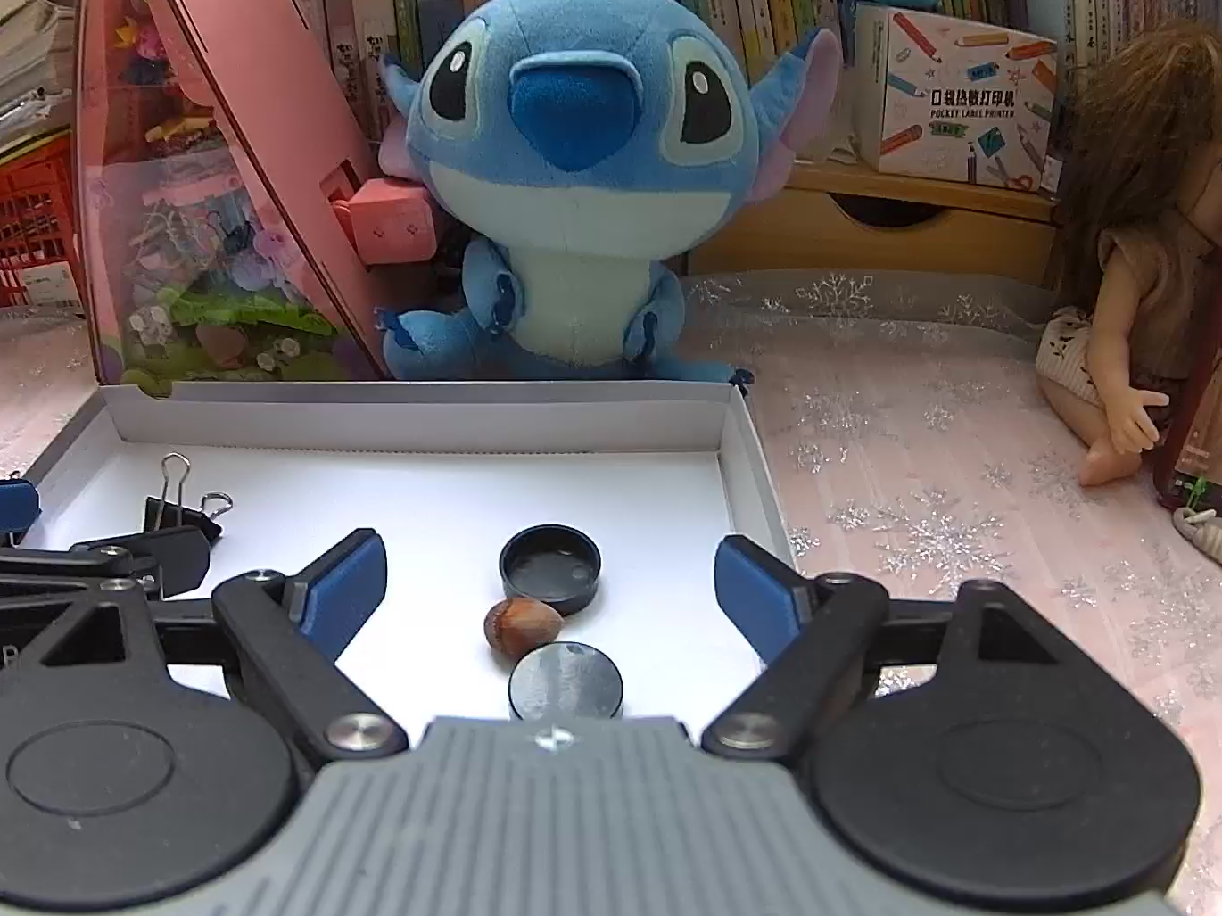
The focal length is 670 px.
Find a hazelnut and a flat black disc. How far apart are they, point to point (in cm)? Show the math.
Hazelnut: at (523, 625), depth ≈ 19.1 cm
Flat black disc: at (565, 683), depth ≈ 17.9 cm
Difference in the image plane ≈ 1.9 cm
Depth difference = 19.1 - 17.9 = 1.2 cm
Total distance = √(difference in the image plane² + depth difference²) = √(1.9² + 1.2²) = 2.2 cm
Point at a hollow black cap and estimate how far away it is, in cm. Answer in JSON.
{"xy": [549, 569], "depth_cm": 22.2}
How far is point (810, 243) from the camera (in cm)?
35.0
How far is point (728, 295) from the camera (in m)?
0.350
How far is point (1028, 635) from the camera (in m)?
0.067
